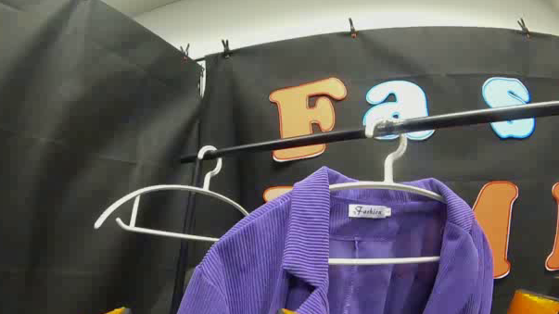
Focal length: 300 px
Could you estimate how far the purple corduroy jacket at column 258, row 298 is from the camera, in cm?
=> It's 26.6 centimetres away.
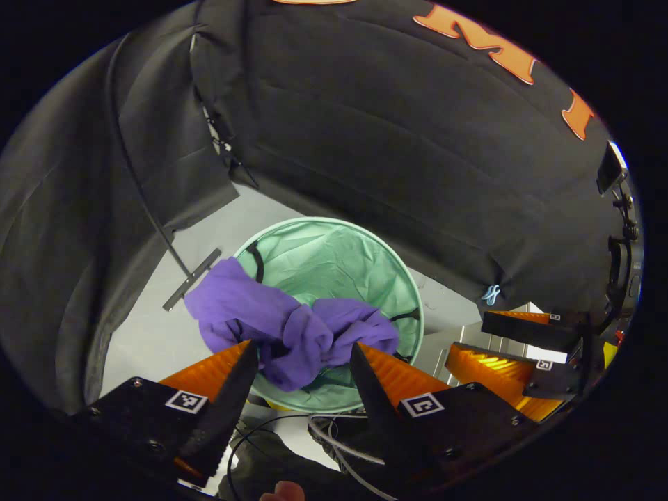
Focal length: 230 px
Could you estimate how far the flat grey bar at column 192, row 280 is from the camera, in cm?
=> It's 65.5 centimetres away.
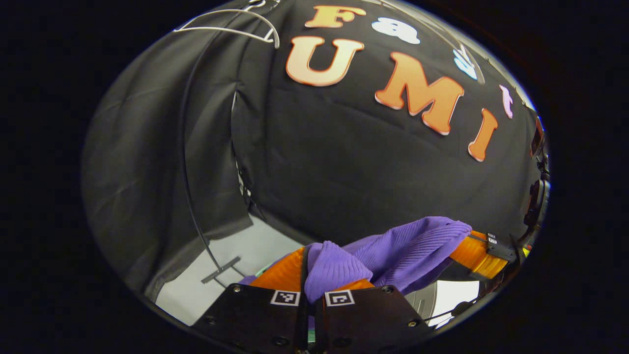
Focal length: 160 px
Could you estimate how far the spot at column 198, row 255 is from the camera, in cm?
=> It's 62.2 centimetres away.
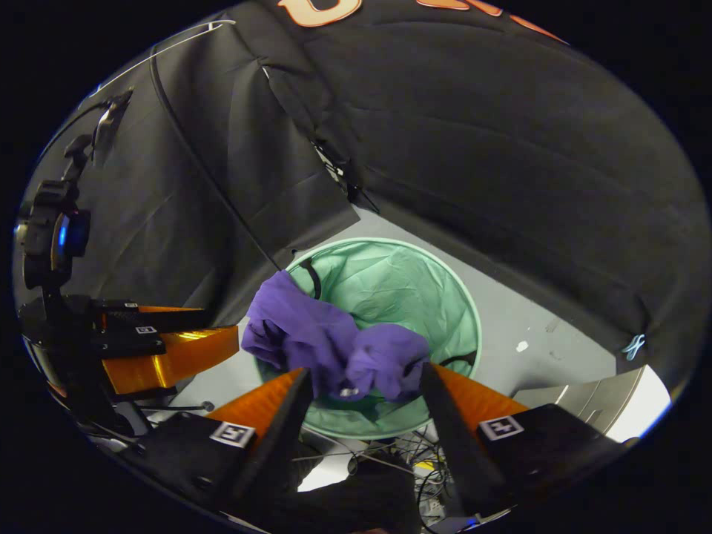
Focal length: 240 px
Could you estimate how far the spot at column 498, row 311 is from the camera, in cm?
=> It's 79.2 centimetres away.
